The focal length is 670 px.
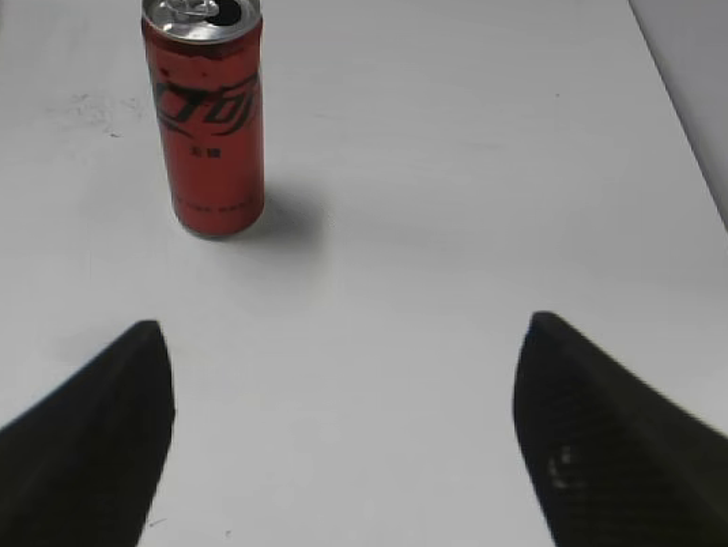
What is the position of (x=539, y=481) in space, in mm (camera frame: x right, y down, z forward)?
(29, 35, 115)

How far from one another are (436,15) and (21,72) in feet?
1.055

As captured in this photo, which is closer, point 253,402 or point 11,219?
point 253,402

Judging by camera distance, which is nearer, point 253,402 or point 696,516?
point 696,516

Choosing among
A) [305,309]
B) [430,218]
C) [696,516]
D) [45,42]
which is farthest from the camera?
[45,42]

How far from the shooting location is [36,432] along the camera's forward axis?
84 mm

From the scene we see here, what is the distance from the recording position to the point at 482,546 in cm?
30.4

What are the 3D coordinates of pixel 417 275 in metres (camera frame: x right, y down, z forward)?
(0.031, 0.001, 0.389)

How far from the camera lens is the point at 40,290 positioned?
0.358m

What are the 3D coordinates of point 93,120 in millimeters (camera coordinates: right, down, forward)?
(-179, -101, 437)

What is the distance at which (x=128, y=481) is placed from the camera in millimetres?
100

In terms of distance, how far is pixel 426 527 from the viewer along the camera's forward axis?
30.7cm

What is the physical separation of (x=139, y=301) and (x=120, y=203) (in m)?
0.073

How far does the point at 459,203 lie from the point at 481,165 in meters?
0.041

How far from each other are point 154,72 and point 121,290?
124 mm

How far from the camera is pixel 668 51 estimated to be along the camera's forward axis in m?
0.540

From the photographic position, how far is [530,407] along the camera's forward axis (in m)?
0.116

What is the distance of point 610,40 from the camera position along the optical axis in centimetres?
55.2

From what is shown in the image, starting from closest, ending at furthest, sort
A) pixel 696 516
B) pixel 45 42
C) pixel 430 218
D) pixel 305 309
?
pixel 696 516 → pixel 305 309 → pixel 430 218 → pixel 45 42

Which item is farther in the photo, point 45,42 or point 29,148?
point 45,42

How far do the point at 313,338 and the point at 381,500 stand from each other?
0.293ft

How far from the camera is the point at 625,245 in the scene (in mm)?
418

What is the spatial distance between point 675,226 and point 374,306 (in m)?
0.208
